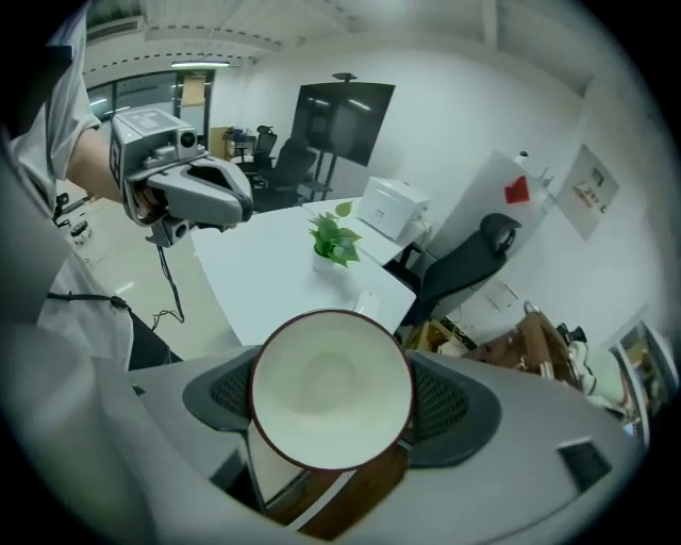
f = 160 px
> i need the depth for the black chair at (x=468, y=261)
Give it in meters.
Around 0.672m.
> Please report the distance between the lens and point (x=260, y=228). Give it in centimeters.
Around 66.5cm.
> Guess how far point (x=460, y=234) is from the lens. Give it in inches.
Around 36.0in.
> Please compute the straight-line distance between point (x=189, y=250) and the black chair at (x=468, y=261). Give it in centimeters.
Around 237.5cm.
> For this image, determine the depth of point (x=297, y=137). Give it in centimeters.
Around 143.2cm.
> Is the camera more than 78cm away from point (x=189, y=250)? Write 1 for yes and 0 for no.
1
